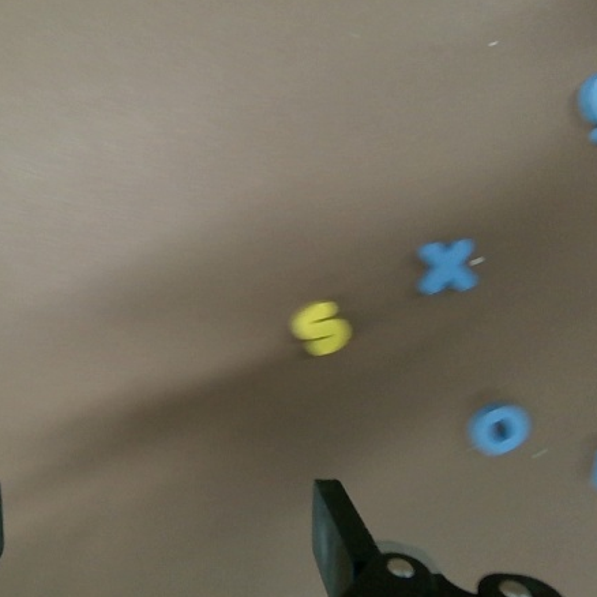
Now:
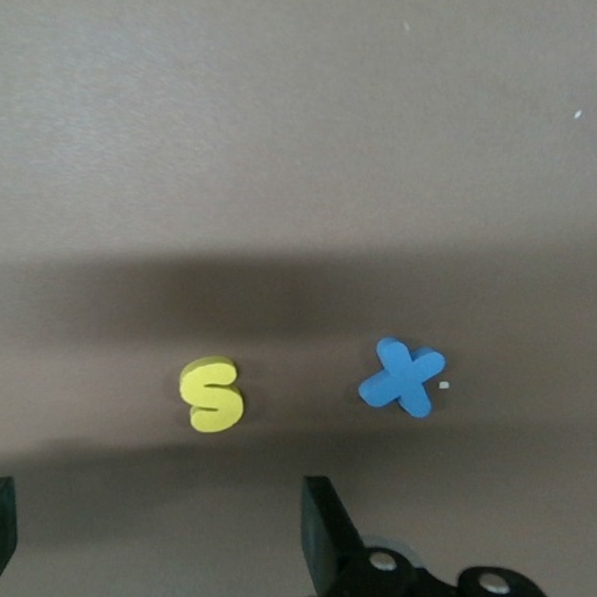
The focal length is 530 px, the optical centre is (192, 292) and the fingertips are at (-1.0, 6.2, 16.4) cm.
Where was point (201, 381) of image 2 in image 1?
[307, 320]
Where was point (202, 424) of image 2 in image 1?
[320, 350]
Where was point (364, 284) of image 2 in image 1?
[392, 214]
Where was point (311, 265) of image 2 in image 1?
[351, 215]
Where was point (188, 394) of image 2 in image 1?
[300, 333]
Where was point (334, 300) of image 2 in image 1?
[376, 232]
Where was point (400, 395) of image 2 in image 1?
[448, 280]
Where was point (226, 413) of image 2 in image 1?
[339, 335]
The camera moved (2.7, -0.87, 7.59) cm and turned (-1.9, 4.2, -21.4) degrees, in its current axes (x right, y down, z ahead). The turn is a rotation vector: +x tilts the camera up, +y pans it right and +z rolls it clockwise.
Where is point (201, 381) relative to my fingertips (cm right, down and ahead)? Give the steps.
Same point in image 1: (307, 320)
Lens distortion: small
Corrected for the turn = (307, 320) rotated by (1.9, -4.2, 21.4) degrees = (253, 335)
Shift in x = 253 - 201 = 52 px
Pixels from centre = 253 - 192 = 61 px
Depth = (focal length * move right - pixels from centre * move ahead) / shift = (530 * 2.7 - 61 * 7.59) / 52 = (1431 - 462.99) / 52 = 968.01 / 52 = 18.6 cm
Right of the camera = (x - centre x) * depth / focal length = (201 - 192) * 18.6 / 530 = 0.3 cm
Down from the camera = (y - centre y) * depth / focal length = (381 - 292) * 18.6 / 530 = 3.1 cm
Offset = (right, down, depth) - fingertips = (0.3, 3.1, 18.6) - (-1.0, 6.2, 16.4) = (1.3, -3.1, 2.2) cm
Between the fingers? no
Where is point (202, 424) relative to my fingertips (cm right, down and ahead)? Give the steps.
Same point in image 1: (320, 350)
Lens distortion: small
Corrected for the turn = (320, 350) rotated by (1.9, -4.2, 21.4) degrees = (254, 367)
Shift in y = 367 - 424 = -57 px
Pixels from centre = 367 - 292 = 75 px
Depth = (focal length * move down - pixels from centre * move ahead) / shift = (530 * (-0.87) - 75 * 7.59) / (-57) = (-461.1 - 569.25) / (-57) = -1030.35 / (-57) = 18.1 cm
Right of the camera = (x - centre x) * depth / focal length = (202 - 192) * 18.1 / 530 = 0.3 cm
Down from the camera = (y - centre y) * depth / focal length = (424 - 292) * 18.1 / 530 = 4.5 cm
Offset = (right, down, depth) - fingertips = (0.3, 4.5, 18.1) - (-1.0, 6.2, 16.4) = (1.3, -1.7, 1.7) cm
Between the fingers? no
